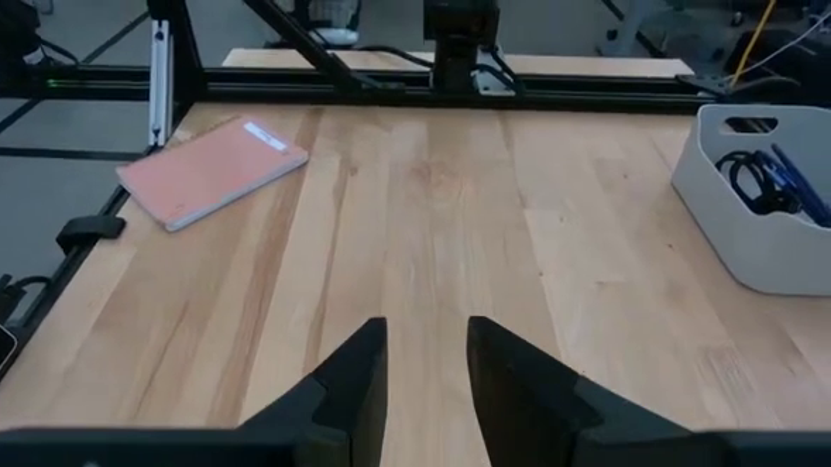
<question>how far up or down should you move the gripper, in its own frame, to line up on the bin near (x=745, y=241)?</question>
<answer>6.6 cm down</answer>
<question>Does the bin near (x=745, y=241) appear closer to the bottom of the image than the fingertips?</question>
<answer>no</answer>
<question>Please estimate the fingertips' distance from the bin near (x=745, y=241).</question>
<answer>39.7 cm</answer>
